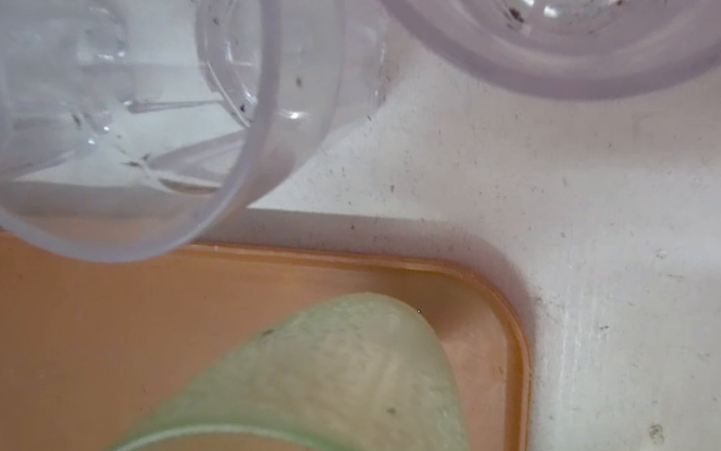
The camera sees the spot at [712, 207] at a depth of 14.3 cm.
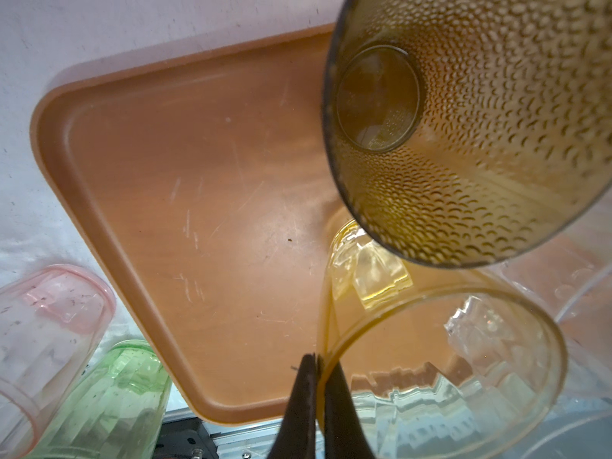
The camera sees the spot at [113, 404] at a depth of 17.3 cm.
